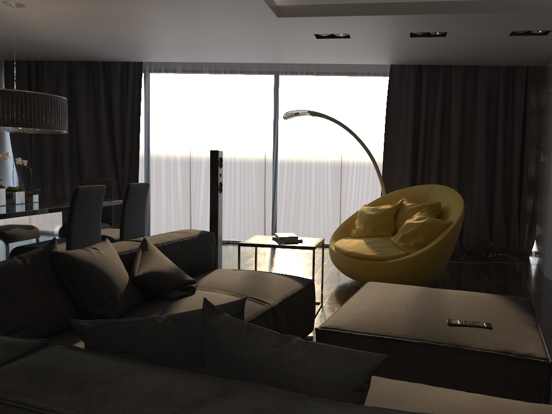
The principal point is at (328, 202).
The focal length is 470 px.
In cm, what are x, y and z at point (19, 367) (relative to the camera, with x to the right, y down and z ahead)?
(-69, 37, 106)

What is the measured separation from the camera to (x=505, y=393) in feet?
6.59

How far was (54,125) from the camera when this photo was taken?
162 inches

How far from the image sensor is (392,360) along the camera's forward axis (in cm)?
216

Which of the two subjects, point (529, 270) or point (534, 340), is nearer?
point (534, 340)

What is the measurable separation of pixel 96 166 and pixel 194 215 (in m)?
1.56

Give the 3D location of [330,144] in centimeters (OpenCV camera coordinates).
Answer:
(3, -82, 677)

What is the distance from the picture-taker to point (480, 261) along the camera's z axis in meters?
6.11

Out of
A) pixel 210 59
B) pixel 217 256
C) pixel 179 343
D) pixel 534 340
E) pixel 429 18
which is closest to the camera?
pixel 179 343

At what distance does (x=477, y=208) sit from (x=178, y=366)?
566 cm

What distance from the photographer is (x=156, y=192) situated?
6.97 meters

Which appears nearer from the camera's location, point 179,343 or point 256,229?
point 179,343

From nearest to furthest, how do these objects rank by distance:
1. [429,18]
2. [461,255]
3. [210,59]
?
[429,18]
[210,59]
[461,255]

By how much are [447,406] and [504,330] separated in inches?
34.6

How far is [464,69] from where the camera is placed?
20.6ft

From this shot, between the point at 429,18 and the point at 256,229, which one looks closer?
the point at 429,18

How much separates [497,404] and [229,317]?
37.4 inches

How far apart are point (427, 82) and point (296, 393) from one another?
573 centimetres

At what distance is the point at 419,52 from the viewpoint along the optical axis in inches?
214

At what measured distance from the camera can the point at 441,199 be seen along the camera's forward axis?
4.82 meters

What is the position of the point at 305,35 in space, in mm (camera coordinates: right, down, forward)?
(-226, -1713, 4866)

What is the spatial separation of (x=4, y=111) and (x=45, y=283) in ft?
8.38

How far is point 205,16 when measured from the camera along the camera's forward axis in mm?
4344
